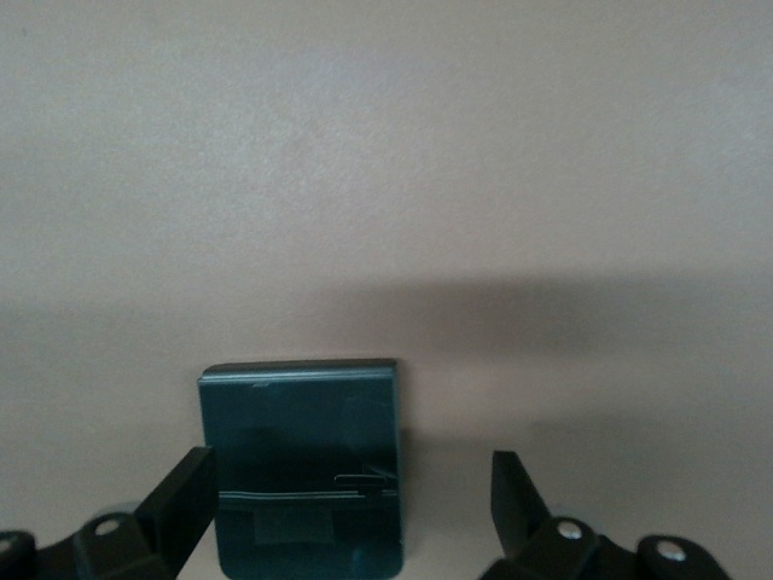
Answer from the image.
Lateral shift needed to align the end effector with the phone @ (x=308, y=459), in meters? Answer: left 0.02
